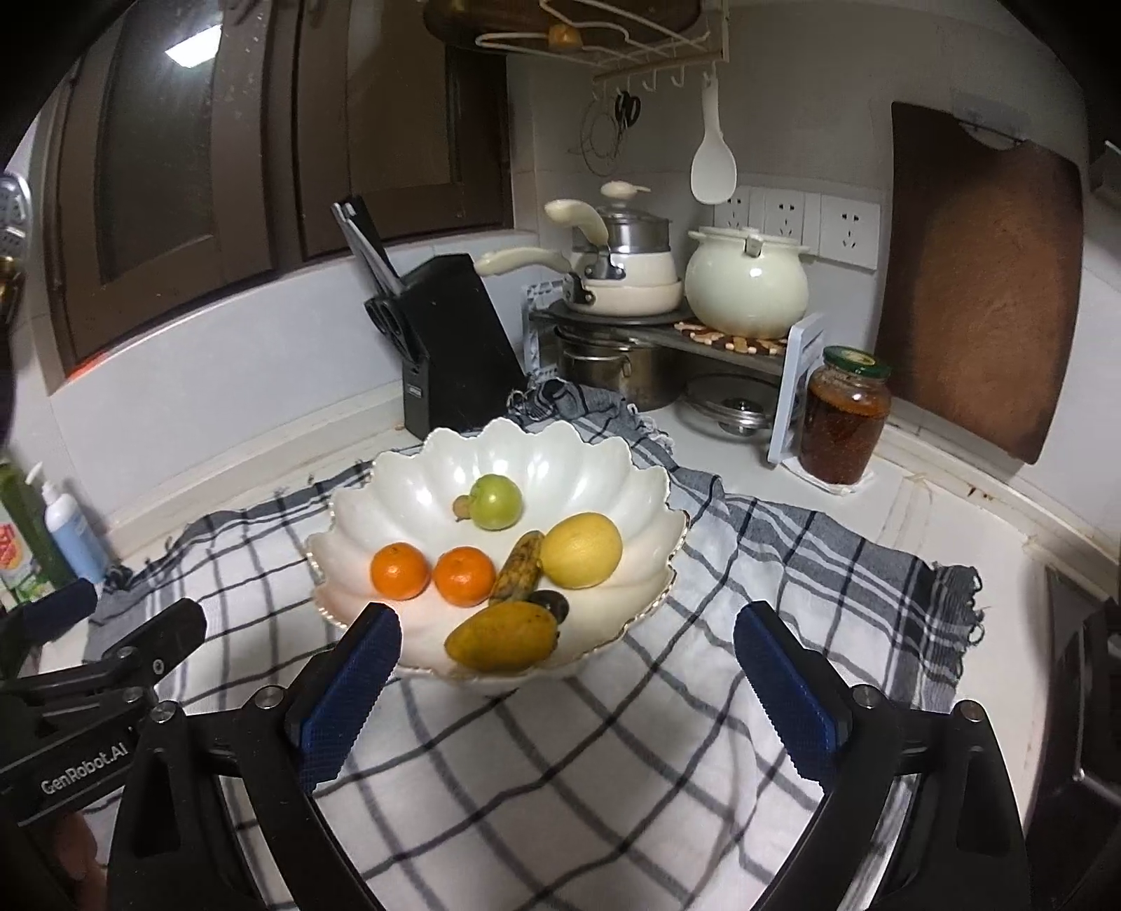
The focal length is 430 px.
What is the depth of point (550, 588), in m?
0.32
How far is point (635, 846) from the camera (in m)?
0.17
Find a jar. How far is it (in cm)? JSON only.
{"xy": [845, 416], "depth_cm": 38.5}
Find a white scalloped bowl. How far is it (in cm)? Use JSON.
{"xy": [560, 448], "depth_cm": 41.6}
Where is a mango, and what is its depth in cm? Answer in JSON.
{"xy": [501, 636], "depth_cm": 22.4}
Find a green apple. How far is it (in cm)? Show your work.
Position in the image: (495, 502)
Edges: (473, 524), (515, 483)
Size in pixels = sqrt((515 - 473)**2 + (524 - 483)**2) = 59 px
Physical size ~ 5.1 cm
Distance from the camera = focal length * physical size / size in pixels = 430 * 5.1 / 59 = 37.2 cm
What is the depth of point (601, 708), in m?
0.25
